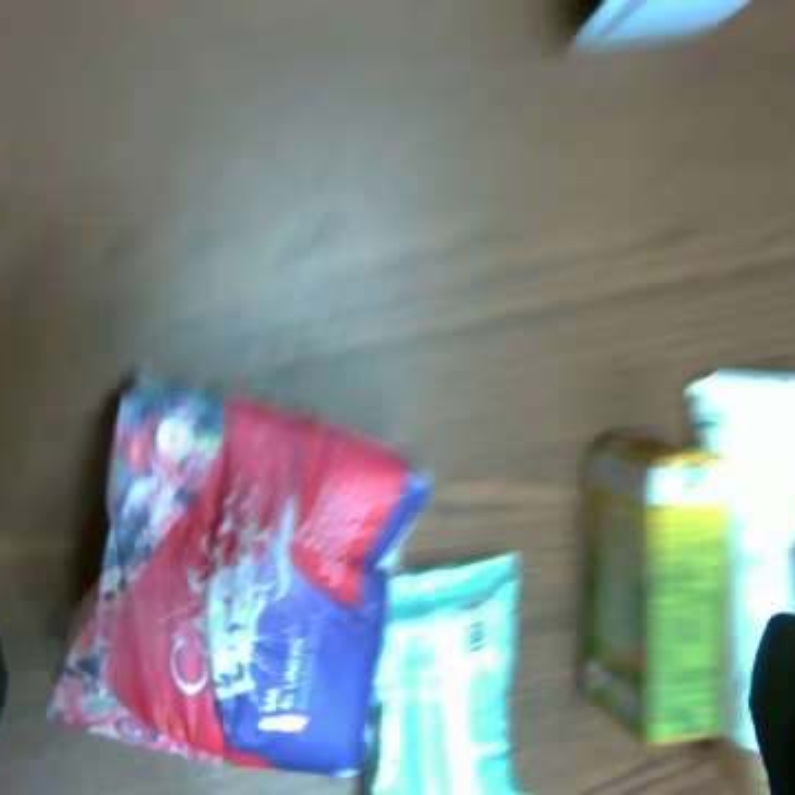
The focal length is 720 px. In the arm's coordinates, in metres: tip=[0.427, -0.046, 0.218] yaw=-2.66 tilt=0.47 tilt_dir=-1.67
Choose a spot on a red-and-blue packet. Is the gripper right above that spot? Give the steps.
Red-and-blue packet: at (237, 579)
Spot straight below the gripper: (236, 462)
Error right in the image ~ -0.001 m
Error up in the image ~ -0.041 m
Image right, in the arm's axes = (cos(yaw), sin(yaw)) = (cos(-2.66), sin(-2.66)) = (-0.886, -0.463)
Image up, in the arm's axes = (-sin(yaw), cos(yaw)) = (0.463, -0.886)
Move = error right * image right + error up * image up = -0.001 * (-0.886, -0.463) + (-0.041) * (0.463, -0.886) = (-0.018, 0.037) m
Target = tip + move = (0.427, -0.046) + (-0.018, 0.037) = (0.409, -0.009) m
Distance to move = sqrt((-0.018)**2 + 0.037**2) = 0.041 m
Lined up (within 0.02 m)? 0.041 >= 0.02, so no
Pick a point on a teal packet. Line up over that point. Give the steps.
Teal packet: at (444, 661)
Spot straight below the gripper: (236, 462)
Error right in the image ~ 0.097 m
Error up in the image ~ -0.101 m
Image right, in the arm's axes = (cos(yaw), sin(yaw)) = (cos(-2.66), sin(-2.66)) = (-0.886, -0.463)
Image up, in the arm's axes = (-sin(yaw), cos(yaw)) = (0.463, -0.886)
Move = error right * image right + error up * image up = 0.097 * (-0.886, -0.463) + (-0.101) * (0.463, -0.886) = (-0.133, 0.045) m
Target = tip + move = (0.427, -0.046) + (-0.133, 0.045) = (0.294, -0.001) m
Distance to move = sqrt((-0.133)**2 + 0.045**2) = 0.140 m
Already lined up (within 0.02 m)? 0.140 >= 0.02, so no
